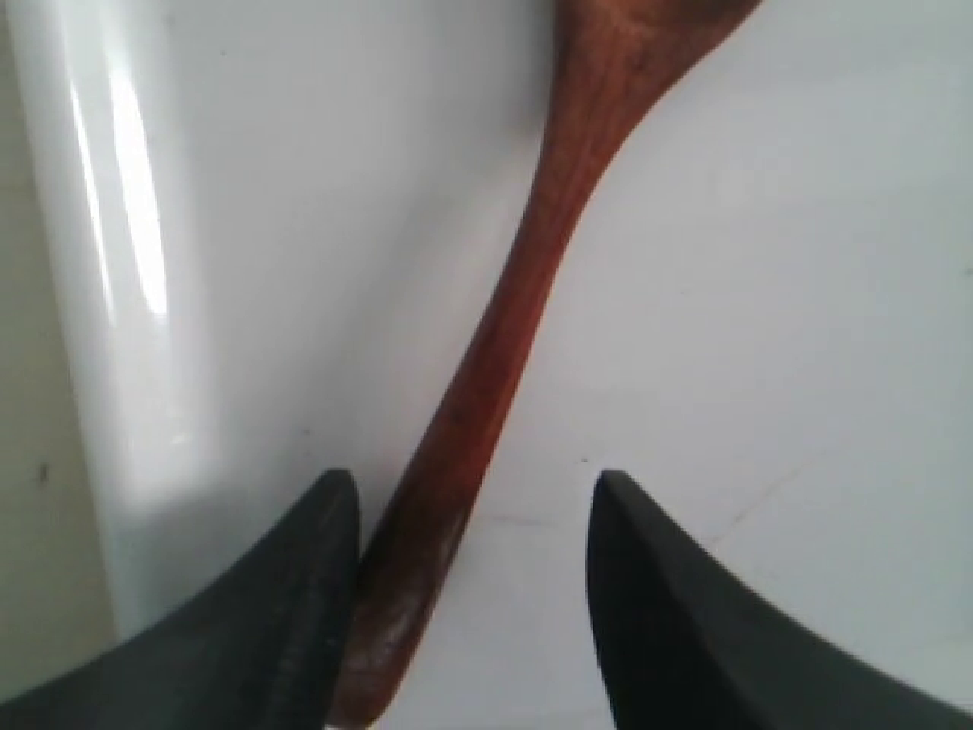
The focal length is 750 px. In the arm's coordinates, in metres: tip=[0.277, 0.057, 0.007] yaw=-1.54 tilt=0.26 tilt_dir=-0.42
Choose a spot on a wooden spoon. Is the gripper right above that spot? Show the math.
Wooden spoon: at (502, 367)
Where the gripper would land: (467, 493)
Offset right in the image ≈ 0.003 m
Offset up in the image ≈ 0.027 m
Image right, in the arm's axes = (cos(yaw), sin(yaw)) = (cos(-1.54), sin(-1.54)) = (0.031, -1.000)
Image up, in the arm's axes = (-sin(yaw), cos(yaw)) = (1.000, 0.031)
Move = offset right × image right + offset up × image up = 0.003 × (0.031, -1.000) + 0.027 × (1.000, 0.031) = (0.027, -0.002) m
New position = tip + move = (0.277, 0.057) + (0.027, -0.002) = (0.304, 0.055) m
Distance to move = √(0.027² + (-0.002)²) = 0.027 m
Lined up (within 0.02 m)? 0.027 ≥ 0.02, so no
